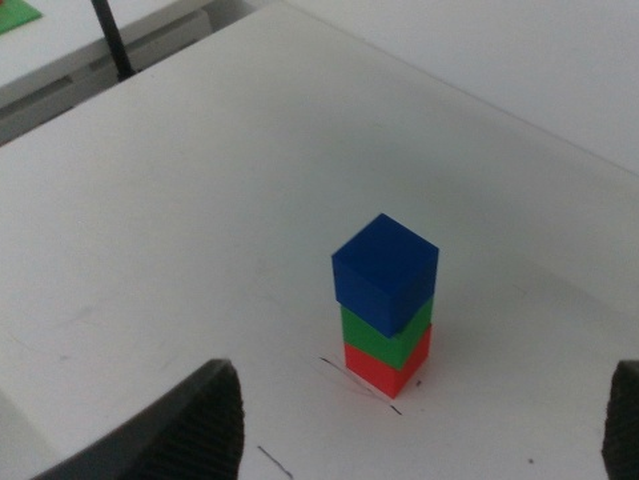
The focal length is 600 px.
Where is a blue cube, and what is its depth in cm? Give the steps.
Position in the image: (385, 262)
Edge pixels: (355, 313), (412, 234)
Span in the image = sqrt((412 - 355)^2 + (313 - 234)^2) = 97 px
Real span ≈ 6.6 cm
Depth = focal length * real span / span in the image = 600 * 6.6 / 97 = 40.8 cm
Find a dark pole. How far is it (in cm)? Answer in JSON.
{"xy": [124, 59], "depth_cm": 81.2}
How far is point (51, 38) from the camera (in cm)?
79.1
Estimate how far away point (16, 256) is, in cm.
56.3
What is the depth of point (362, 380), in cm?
48.7
